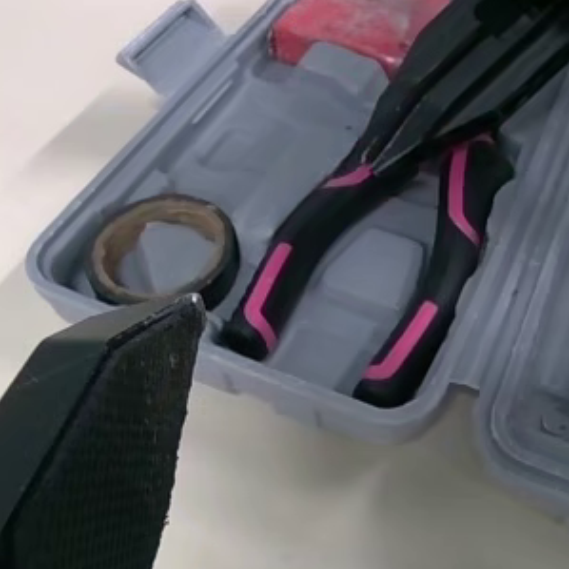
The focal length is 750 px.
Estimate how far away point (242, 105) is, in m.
0.27
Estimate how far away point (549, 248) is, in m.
0.22
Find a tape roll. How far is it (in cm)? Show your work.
Location: (191, 214)
Opposite edges: (93, 246), (239, 254)
Apparent size = √((239 - 93)² + (254 - 246)²) = 146 px
Real size ≈ 4.3 cm
Depth = focal length · real size / apparent size = 750 · 4.3 / 146 = 22.1 cm
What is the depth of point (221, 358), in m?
0.19
